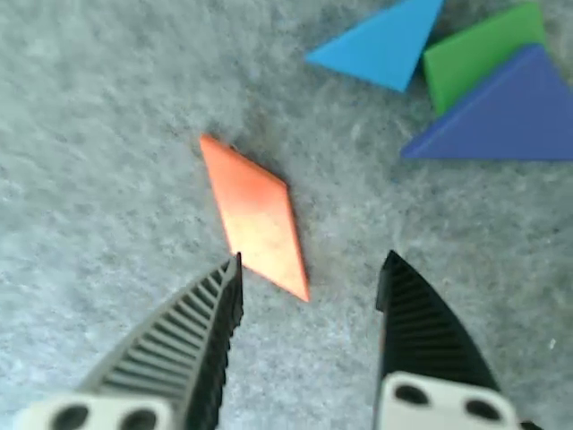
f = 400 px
(1) Depth reading at the orange parallelogram @ 254,216? Use a full sentence.
Solution: The range from the camera to the orange parallelogram @ 254,216 is 0.148m.
(2) Give an estimate of the distance between the orange parallelogram @ 254,216 and the light blue triangle @ 384,45. Use a full sentence.
Solution: From the orange parallelogram @ 254,216 to the light blue triangle @ 384,45 it is 0.071m.
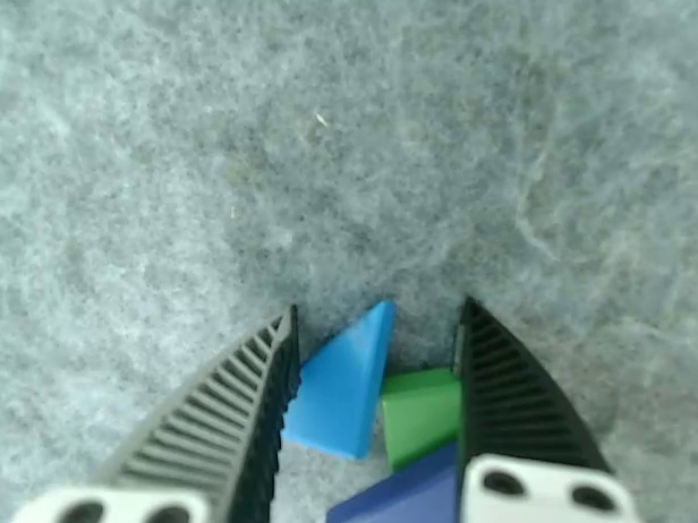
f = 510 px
(3) Depth reading at the light blue triangle @ 337,395? Use a full sentence.
Solution: The range from the camera to the light blue triangle @ 337,395 is 0.115m.
(4) Give an estimate of the distance between the light blue triangle @ 337,395 and point 468,322. Use a full sentence.
Solution: From the light blue triangle @ 337,395 to point 468,322 it is 0.034m.
